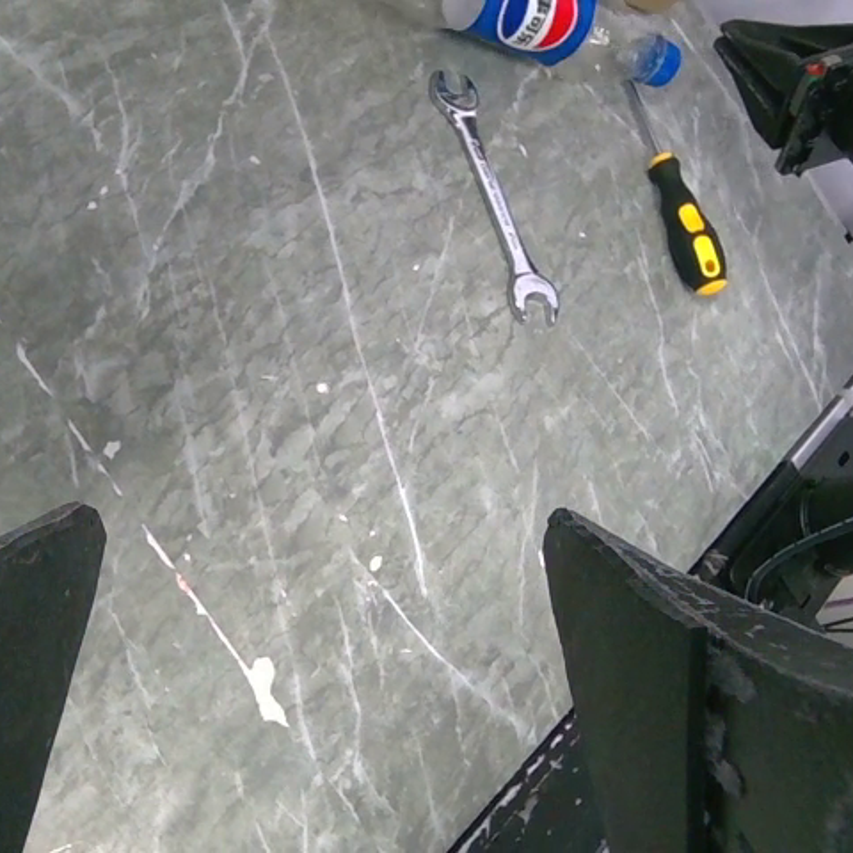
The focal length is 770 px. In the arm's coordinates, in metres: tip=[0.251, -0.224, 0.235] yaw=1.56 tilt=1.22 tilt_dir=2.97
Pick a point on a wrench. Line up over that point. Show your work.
Wrench: pixel (534, 288)
Going straight down, the gripper lands at: (135, 602)
Error right in the picture ≈ 0.220 m
Error up in the picture ≈ 0.199 m
Picture right, in the arm's axes = (cos(yaw), sin(yaw)) = (cos(1.56), sin(1.56)) = (0.011, 1.000)
Picture up, in the arm's axes = (-sin(yaw), cos(yaw)) = (-1.000, 0.011)
Move = error right · picture right + error up · picture up = 0.220 · (0.011, 1.000) + 0.199 · (-1.000, 0.011) = (-0.197, 0.222) m
Target = tip + move = (0.251, -0.224) + (-0.197, 0.222) = (0.054, -0.002) m
Length of the move = √((-0.197)² + 0.222²) = 0.297 m
Lined up before moving (within 0.02 m)? 0.297 ≥ 0.02, so no
